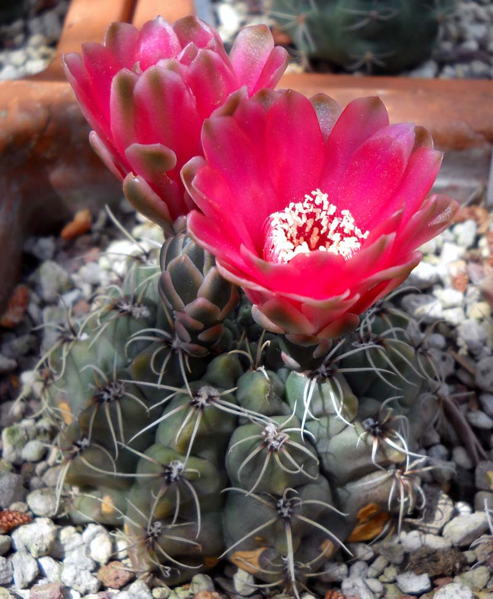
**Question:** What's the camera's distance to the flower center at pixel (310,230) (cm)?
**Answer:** 18 cm

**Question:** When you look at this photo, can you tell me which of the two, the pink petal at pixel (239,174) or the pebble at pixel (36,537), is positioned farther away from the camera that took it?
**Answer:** the pebble

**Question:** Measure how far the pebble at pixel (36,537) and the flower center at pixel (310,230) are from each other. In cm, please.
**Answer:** 9 cm

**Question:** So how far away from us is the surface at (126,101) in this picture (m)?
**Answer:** 0.16 m

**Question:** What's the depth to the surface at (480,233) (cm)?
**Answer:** 29 cm

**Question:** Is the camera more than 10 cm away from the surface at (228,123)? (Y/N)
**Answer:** Y

